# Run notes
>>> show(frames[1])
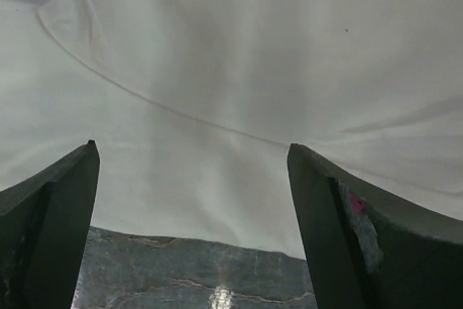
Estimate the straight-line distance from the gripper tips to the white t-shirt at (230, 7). The fingertips are 8.0 cm from the white t-shirt at (230, 7).
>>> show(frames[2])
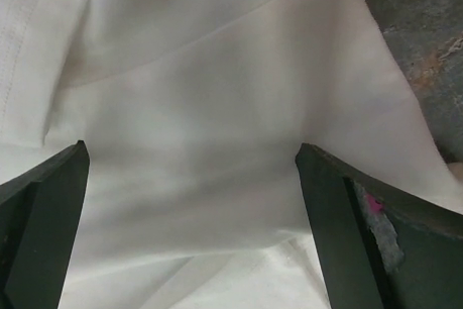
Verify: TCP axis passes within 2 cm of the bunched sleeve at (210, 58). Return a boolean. false
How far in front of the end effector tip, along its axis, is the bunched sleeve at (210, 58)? 2.0 cm forward.
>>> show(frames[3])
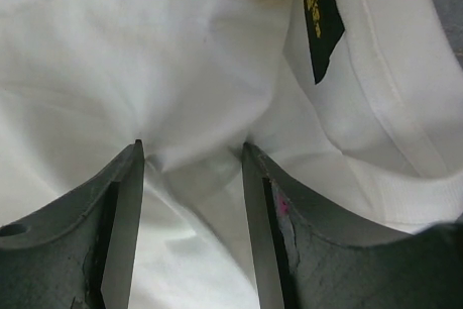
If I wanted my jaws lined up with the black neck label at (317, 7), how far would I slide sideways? Looks like 3.6 cm right.
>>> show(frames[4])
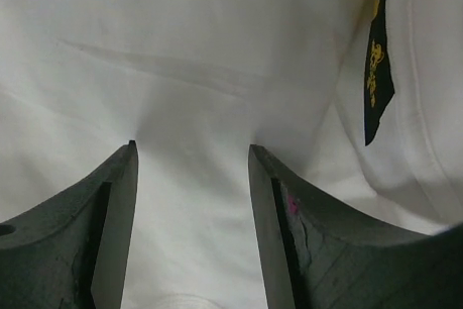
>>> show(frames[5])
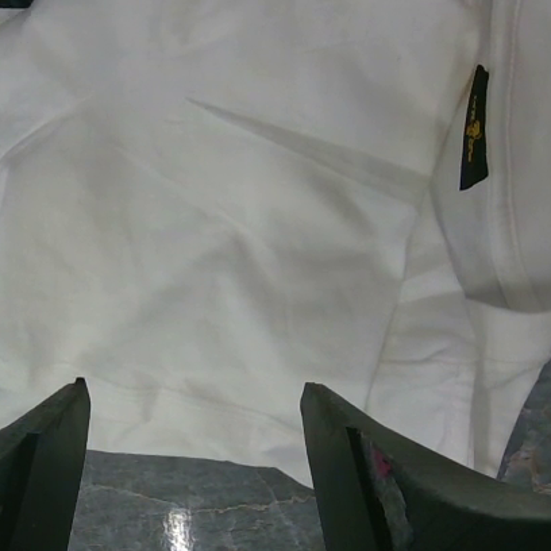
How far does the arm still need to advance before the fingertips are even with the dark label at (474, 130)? Something like 9.8 cm.
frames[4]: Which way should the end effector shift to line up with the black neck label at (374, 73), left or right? The black neck label at (374, 73)? right.
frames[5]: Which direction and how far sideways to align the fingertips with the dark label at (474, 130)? 10.4 cm right, more or less.
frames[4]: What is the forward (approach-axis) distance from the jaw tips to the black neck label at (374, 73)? 0.7 cm along the approach axis.
